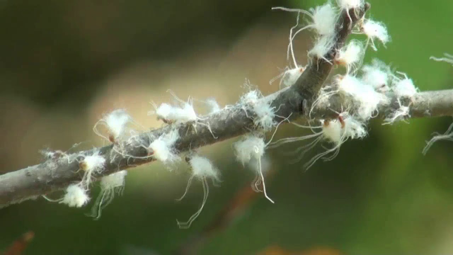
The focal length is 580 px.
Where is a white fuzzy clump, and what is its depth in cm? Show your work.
Position in the image: (328, 134)
Edges: (271, 147), (364, 122)
Span in pixels = √((364 − 271)² + (147 − 122)²) = 96 px
Real span ≈ 1.7 cm
Depth = focal length × real span ÷ span in pixels = 580 × 1.7 ÷ 96 = 10.3 cm
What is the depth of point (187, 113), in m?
0.102
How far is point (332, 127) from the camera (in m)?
0.104
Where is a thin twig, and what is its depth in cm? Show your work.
Position in the image: (215, 121)
Edges: (0, 191), (450, 92)
Span in pixels = √((450 − 0)² + (191 − 92)²) = 461 px
Real span ≈ 8.2 cm
Depth = focal length × real span ÷ span in pixels = 580 × 8.2 ÷ 461 = 10.3 cm
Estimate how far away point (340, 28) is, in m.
0.090
